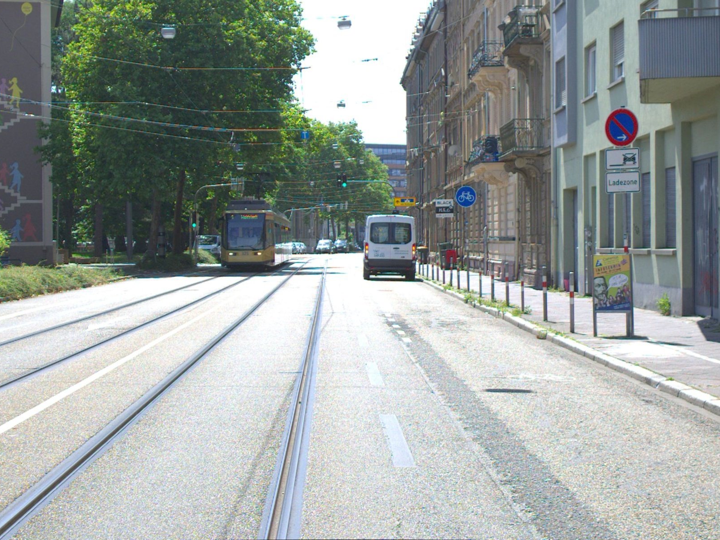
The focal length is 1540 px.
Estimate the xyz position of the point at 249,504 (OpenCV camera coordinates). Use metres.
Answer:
(-0.64, 1.35, 8.95)

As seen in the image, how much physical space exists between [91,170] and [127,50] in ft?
20.6

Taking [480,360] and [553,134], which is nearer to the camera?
[480,360]

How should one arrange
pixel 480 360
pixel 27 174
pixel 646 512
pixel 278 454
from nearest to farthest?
pixel 646 512, pixel 278 454, pixel 480 360, pixel 27 174

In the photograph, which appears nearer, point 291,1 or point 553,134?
point 553,134

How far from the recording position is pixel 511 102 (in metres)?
58.5

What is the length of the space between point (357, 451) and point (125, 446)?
175cm

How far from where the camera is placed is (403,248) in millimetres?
59292

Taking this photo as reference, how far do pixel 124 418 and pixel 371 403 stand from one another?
247 cm

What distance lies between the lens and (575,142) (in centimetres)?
4124

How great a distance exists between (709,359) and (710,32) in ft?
22.5

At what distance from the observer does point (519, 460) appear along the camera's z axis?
1097 centimetres

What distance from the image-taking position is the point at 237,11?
73976 millimetres

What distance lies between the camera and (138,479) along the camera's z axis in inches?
389

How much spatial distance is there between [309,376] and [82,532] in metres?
9.34

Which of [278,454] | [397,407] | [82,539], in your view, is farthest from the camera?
[397,407]

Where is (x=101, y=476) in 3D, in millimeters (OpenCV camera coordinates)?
(-1682, 1337, 10035)

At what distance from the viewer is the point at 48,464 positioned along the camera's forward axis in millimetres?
10446

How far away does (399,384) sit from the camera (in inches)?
651

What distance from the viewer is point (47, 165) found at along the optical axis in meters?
77.6

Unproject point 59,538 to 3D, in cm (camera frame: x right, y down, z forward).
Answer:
(-154, 137, 792)

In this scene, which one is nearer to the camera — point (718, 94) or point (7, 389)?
point (7, 389)

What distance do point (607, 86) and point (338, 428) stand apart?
90.5ft
